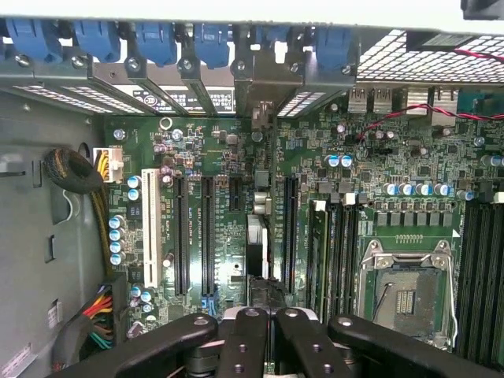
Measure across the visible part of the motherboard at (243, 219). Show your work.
Real size ≈ 27.4 cm
Edges: (110, 212), (463, 231)
Apparent size = √((463 − 110)² + (231 − 212)²) = 354 px
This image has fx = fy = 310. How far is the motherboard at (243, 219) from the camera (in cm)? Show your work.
Distance from the camera = focal length × real size / apparent size = 310 × 27.4 / 354 = 24.0 cm
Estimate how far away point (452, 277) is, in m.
0.246
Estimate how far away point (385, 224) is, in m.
0.234
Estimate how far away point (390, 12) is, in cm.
7.8
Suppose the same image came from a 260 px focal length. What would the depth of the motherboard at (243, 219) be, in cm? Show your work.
Distance from the camera = focal length × real size / apparent size = 260 × 27.4 / 354 = 20.1 cm
